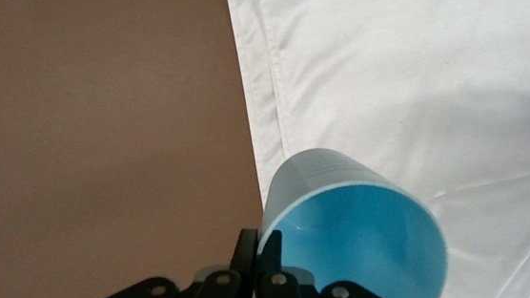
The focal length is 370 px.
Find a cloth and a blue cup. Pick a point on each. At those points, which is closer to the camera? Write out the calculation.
Cloth: at (423, 57), depth ≈ 50.8 cm
Blue cup: at (349, 224), depth ≈ 21.9 cm
Comparison: 21.9 < 50.8
Answer: blue cup
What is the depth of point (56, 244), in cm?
54.4
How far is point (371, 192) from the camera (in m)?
0.212
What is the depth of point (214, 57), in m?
0.510
